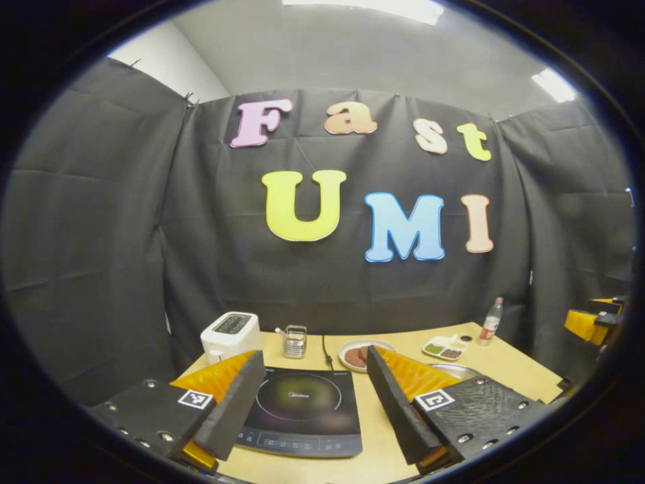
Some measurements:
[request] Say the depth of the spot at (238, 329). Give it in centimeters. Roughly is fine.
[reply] 59
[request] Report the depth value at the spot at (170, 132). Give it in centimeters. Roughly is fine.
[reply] 78
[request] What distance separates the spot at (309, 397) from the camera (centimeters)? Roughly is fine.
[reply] 41
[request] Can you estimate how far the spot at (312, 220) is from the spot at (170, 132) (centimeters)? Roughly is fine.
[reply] 96
